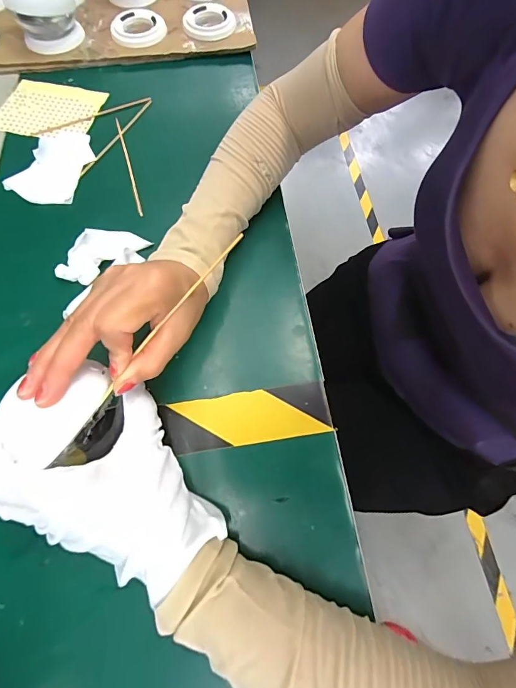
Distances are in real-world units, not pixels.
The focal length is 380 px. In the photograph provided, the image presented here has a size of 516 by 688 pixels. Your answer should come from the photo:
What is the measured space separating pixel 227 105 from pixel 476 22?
42.1 centimetres

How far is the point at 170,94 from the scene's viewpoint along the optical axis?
47.0 cm

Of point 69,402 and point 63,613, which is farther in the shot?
point 63,613

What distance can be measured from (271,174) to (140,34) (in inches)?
12.87

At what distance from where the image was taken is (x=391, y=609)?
954mm

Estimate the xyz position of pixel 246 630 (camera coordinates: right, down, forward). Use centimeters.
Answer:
(-0.5, 14.2, 23.4)

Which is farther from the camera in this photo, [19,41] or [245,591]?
[19,41]

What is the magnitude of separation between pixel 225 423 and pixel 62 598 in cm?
14.3

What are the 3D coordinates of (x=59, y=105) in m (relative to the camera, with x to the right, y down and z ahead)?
(-0.241, -0.295, 0.416)

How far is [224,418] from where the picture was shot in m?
0.316

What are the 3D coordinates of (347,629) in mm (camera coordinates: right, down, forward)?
(51, 152, 250)

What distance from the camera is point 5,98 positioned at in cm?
42.8

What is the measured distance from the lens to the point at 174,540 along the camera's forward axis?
243mm

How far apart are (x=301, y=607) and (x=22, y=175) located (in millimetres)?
441

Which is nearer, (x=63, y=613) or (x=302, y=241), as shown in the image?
(x=63, y=613)

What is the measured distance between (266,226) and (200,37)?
320mm

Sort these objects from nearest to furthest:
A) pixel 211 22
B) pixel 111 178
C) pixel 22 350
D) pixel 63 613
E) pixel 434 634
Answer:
pixel 63 613 < pixel 22 350 < pixel 111 178 < pixel 211 22 < pixel 434 634

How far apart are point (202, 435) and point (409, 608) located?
35.09 inches

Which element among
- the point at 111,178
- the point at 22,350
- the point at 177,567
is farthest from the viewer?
the point at 111,178

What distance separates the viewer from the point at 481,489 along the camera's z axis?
0.484m

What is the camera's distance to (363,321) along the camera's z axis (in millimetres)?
527

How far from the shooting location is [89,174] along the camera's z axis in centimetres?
38.5

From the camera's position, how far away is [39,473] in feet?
0.772
